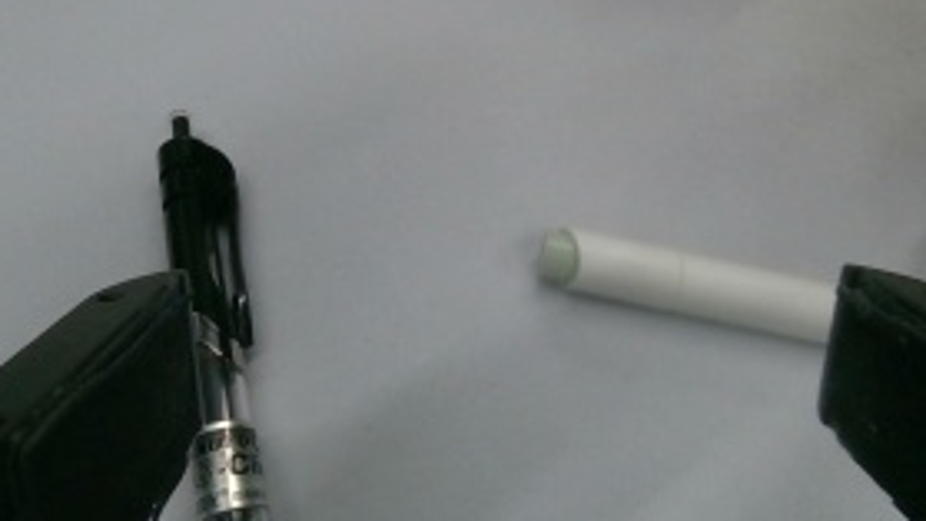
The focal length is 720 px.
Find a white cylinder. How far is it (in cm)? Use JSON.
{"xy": [665, 280], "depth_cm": 15.2}
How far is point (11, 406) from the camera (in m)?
0.064
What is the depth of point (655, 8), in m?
0.203
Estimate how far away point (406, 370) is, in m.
0.145
